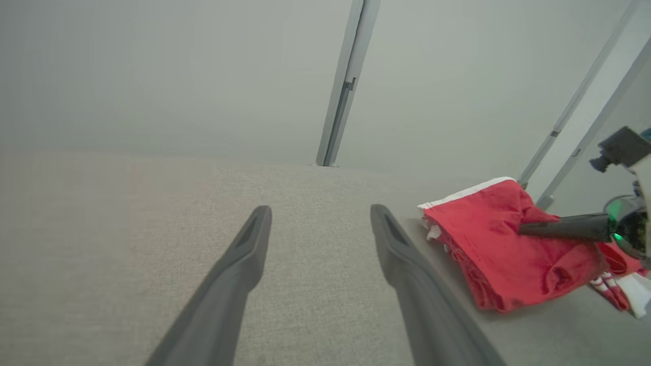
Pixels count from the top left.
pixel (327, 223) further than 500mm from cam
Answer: no
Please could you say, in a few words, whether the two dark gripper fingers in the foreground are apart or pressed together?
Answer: Apart, with a gap between them.
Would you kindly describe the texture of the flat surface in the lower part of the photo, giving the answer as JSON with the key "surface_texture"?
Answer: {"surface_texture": "fine speckled"}
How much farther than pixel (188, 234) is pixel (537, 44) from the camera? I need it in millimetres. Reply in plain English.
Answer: Depth-wise, pixel (537, 44) exceeds pixel (188, 234) by 549mm.
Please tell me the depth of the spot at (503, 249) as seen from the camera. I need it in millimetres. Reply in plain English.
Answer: The spot at (503, 249) has a depth from the camera of 257mm.
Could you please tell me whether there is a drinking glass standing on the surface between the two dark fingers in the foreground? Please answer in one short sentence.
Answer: No, there is no drinking glass standing there.
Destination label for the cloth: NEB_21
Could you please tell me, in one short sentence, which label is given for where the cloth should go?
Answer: The cloth should go to the place labelled NEB_21.
